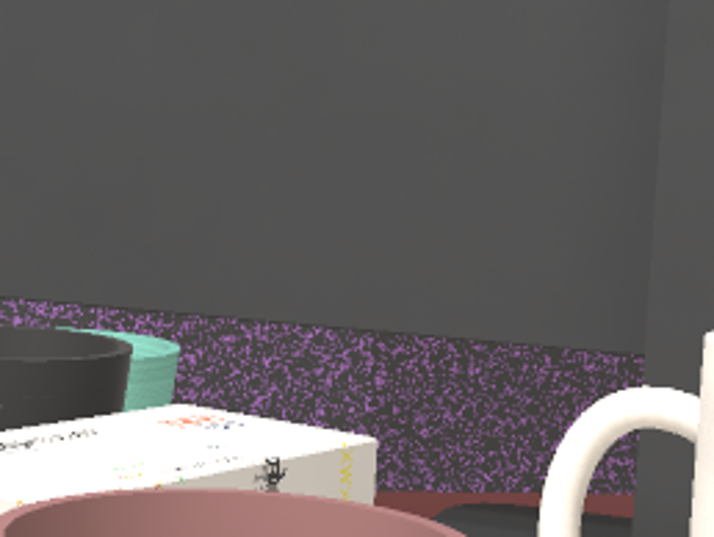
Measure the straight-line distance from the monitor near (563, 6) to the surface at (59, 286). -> 0.199 meters
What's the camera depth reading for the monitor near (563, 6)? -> 0.661 meters
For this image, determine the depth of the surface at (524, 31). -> 0.665 meters
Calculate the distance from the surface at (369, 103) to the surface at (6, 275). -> 0.145 meters
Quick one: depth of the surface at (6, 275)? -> 0.722 meters
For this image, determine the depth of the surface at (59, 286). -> 0.717 meters
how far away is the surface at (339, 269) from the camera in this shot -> 0.688 meters
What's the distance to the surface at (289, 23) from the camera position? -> 0.686 meters
